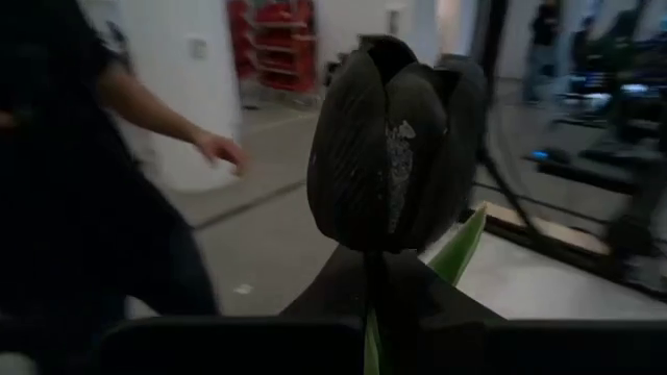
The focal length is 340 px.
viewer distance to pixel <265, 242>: 7.7 ft
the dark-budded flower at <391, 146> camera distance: 0.3 ft
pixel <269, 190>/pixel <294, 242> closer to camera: Pixel <294, 242>
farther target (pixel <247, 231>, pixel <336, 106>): Pixel <247, 231>
